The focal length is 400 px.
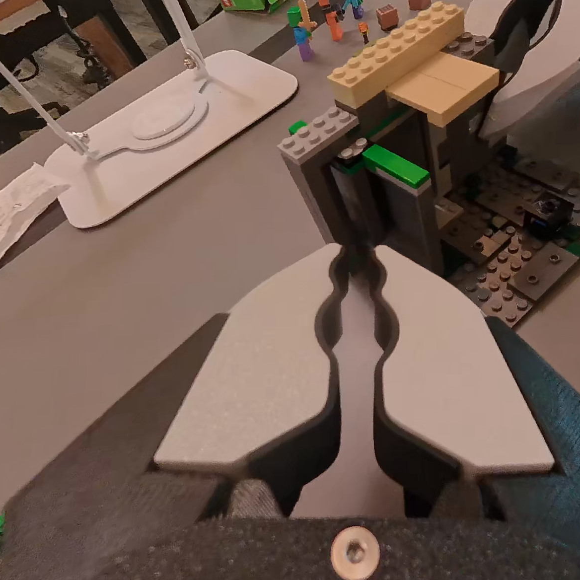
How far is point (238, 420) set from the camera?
7.3 centimetres

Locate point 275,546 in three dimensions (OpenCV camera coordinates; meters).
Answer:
(-0.001, 0.032, 0.052)

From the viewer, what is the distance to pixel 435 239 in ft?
0.562

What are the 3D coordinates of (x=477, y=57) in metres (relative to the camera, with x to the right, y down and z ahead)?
(0.083, -0.103, 0.160)

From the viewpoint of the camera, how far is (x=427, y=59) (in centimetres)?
16.0

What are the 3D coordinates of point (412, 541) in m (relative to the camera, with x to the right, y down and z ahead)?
(0.016, 0.032, 0.049)

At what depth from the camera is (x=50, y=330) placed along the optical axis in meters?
0.293

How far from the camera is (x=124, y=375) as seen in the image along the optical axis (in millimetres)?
246

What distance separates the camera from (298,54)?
1.314ft

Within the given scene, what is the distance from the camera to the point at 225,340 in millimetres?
91

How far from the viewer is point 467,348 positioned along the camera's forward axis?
0.080 metres

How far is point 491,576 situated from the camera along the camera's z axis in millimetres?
45
